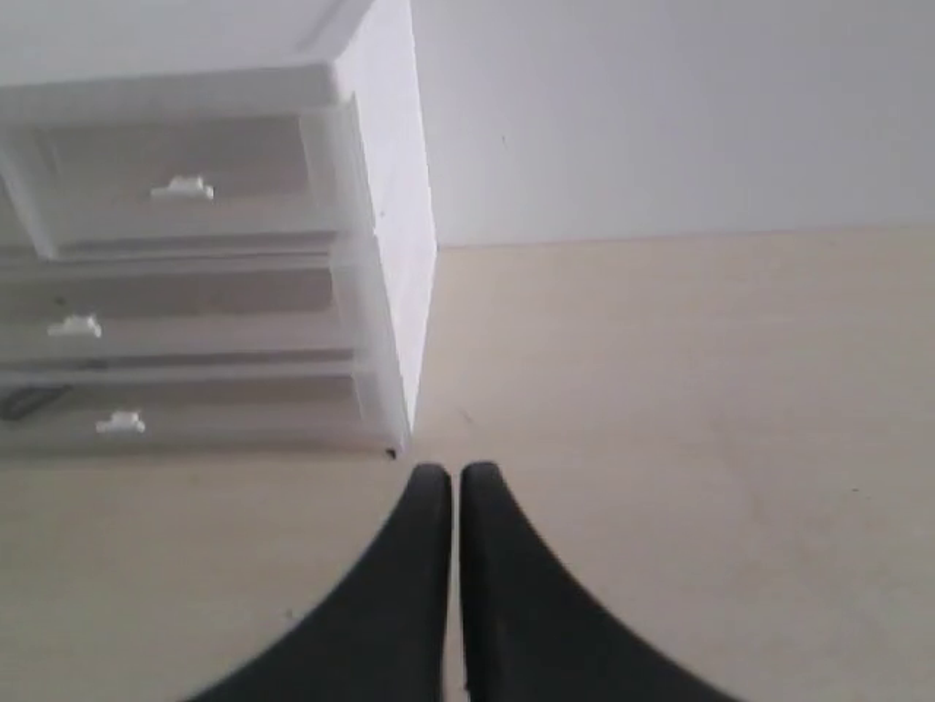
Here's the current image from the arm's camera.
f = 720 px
How much must you move, and which ways, to put your fingers on the small white tab handle at column 183, row 186? Answer: Left 137 mm; up 8 mm; forward 262 mm
How far off are the gripper fingertips from the drawer at column 69, row 313? Answer: Roughly 373 mm
